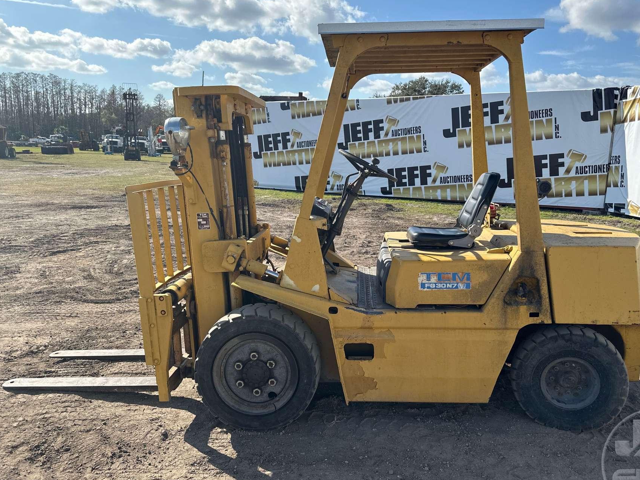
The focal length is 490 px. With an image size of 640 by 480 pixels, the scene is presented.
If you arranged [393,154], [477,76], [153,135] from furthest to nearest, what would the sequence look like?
[153,135] → [393,154] → [477,76]

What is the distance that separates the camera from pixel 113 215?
14.2 meters

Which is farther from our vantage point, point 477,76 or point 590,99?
point 590,99

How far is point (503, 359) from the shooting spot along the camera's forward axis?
357cm

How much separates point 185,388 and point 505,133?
42.2 feet

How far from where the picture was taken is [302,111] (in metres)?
18.7

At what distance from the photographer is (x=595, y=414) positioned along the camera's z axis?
11.8 feet

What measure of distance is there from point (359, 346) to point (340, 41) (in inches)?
89.0

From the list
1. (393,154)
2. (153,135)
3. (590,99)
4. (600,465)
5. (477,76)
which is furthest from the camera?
(153,135)

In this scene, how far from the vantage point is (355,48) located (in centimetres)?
343

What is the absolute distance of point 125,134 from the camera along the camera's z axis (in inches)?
1887

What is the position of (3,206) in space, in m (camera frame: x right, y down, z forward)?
(-9.72, -1.05, 15.40)

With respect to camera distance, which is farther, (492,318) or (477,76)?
(477,76)

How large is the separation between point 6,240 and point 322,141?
9.75 m

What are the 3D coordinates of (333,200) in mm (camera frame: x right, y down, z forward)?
(472, -1346, 16582)

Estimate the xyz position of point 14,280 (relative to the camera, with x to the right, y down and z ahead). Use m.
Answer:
(-4.90, 0.65, 8.03)

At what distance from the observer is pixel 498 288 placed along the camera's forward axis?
3.51m

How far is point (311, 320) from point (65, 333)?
11.9ft

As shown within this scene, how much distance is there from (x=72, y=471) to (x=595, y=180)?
1443 centimetres

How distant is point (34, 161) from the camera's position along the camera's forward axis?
3524cm

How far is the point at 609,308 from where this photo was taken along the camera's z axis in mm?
3427

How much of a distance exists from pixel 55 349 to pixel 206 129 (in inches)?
132

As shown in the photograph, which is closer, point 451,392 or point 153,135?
point 451,392
